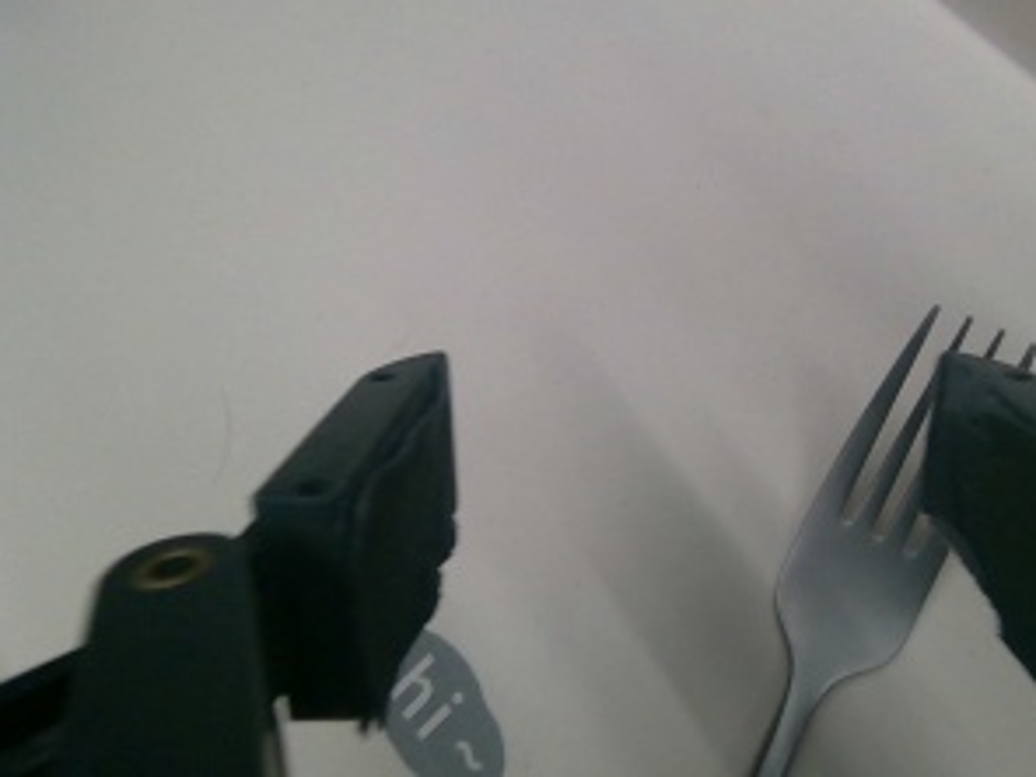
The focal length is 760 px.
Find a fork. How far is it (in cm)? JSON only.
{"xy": [855, 575], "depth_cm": 13.6}
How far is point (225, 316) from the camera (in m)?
0.170
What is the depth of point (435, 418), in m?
0.088
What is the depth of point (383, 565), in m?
0.073
